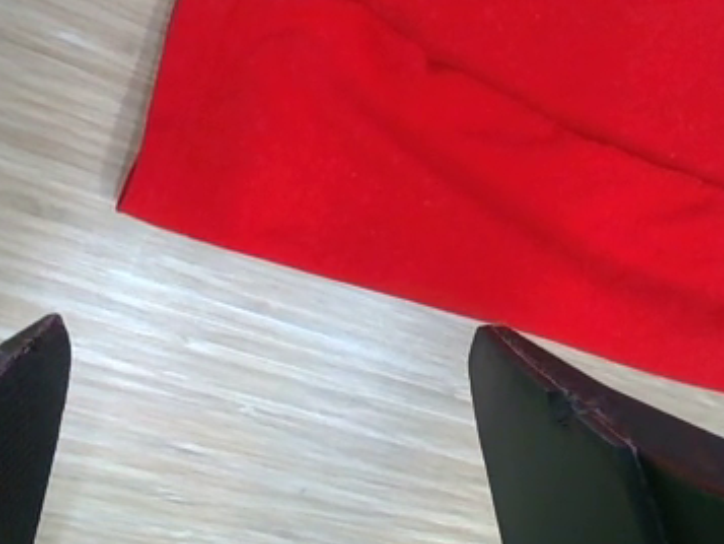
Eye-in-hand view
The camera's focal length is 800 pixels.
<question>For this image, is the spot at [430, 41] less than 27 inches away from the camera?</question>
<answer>yep</answer>
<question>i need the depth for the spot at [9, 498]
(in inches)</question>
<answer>Around 4.3 inches.</answer>
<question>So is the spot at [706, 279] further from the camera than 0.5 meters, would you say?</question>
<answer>nope</answer>
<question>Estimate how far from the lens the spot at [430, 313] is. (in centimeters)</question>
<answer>About 35.8 centimeters from the camera.</answer>
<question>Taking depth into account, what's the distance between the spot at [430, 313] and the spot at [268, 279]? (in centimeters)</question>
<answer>Best guess: 7.6 centimeters.</answer>
